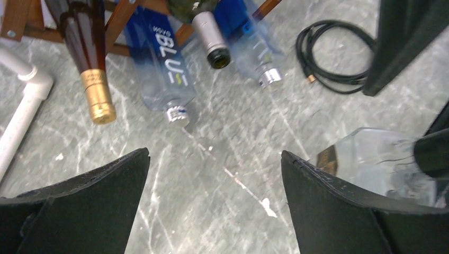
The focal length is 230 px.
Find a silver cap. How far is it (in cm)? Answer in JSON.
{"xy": [177, 115], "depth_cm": 31.9}
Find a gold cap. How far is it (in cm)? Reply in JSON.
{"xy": [101, 109], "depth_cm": 26.7}
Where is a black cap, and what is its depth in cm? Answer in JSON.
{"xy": [431, 149], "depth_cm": 13.8}
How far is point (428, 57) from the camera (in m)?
0.445
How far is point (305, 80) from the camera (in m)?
0.431
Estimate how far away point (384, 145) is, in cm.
18.0
